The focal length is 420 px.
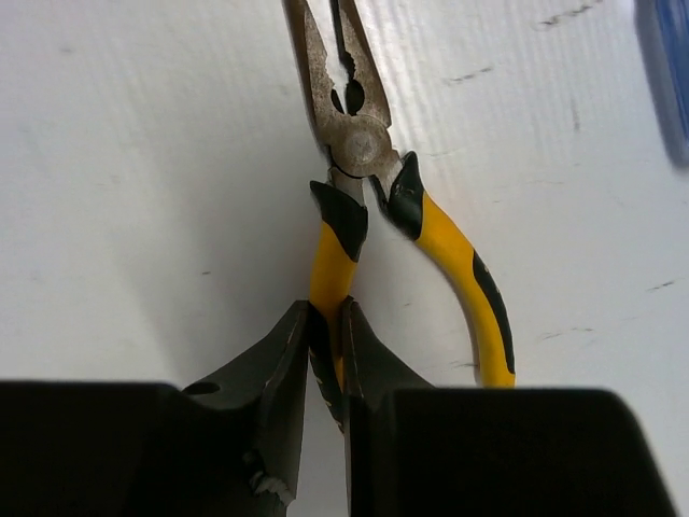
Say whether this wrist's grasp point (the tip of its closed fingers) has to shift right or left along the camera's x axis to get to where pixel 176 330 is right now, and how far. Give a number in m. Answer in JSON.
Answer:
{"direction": "left", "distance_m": 0.057}

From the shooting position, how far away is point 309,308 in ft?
0.47

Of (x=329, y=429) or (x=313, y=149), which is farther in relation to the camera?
(x=329, y=429)

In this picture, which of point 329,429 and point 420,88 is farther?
point 329,429

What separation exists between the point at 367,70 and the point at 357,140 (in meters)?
0.02

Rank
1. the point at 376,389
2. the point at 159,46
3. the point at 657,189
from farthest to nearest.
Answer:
1. the point at 657,189
2. the point at 159,46
3. the point at 376,389

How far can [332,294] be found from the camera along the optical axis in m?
0.14

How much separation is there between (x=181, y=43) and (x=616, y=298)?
0.587 feet

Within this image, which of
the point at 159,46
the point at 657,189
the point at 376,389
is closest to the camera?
the point at 376,389

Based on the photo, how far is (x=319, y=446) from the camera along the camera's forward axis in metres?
0.17

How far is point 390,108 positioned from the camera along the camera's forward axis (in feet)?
0.45

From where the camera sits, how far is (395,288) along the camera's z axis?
0.512ft

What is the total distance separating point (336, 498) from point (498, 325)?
10.3 cm

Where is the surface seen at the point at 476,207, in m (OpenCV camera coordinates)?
(0.046, -0.020, 0.149)

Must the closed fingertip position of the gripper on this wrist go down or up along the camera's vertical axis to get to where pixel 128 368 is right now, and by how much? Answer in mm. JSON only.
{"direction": "down", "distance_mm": 23}

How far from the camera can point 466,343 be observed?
164 mm

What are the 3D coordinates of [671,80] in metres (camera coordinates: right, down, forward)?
(0.105, -0.060, 0.135)

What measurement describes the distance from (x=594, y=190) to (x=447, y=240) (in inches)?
2.24

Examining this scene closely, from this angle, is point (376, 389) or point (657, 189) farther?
point (657, 189)

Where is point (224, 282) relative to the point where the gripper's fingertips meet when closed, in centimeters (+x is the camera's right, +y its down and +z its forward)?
(-3.7, -1.0, 0.3)

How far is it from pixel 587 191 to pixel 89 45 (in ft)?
0.56

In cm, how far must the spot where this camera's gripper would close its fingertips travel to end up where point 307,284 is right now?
1.3

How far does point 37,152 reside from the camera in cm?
13.7

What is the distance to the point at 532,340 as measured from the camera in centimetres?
16.5

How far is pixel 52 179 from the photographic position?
139 millimetres

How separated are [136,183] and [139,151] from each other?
0.42 inches

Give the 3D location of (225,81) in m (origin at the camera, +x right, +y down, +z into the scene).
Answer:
(-0.038, -0.058, 0.133)
